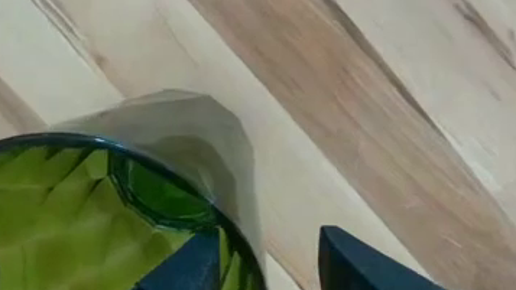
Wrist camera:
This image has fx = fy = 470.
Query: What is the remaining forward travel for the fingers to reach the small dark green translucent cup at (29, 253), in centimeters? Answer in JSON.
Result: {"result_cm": 3.6}
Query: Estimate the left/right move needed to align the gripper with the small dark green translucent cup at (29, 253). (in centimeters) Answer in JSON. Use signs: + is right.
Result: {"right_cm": -7.5}
